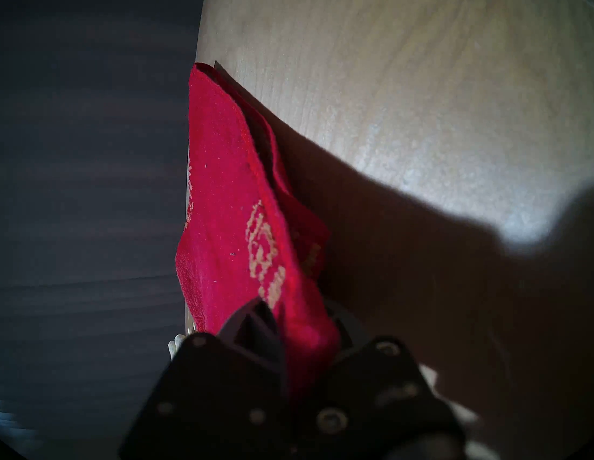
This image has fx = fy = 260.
Q: Check whether the spot at (94, 396) lies at a greater depth than the spot at (64, 45). Return a boolean.
A: true
Q: I need to know which of the spot at (388, 346) and the spot at (356, 37) is farther from the camera.
A: the spot at (356, 37)
Q: Which is the more distant of the spot at (440, 291) and the spot at (196, 166)?
A: the spot at (196, 166)
Q: What depth does the camera see the spot at (508, 229) at?
A: 6.1 centimetres
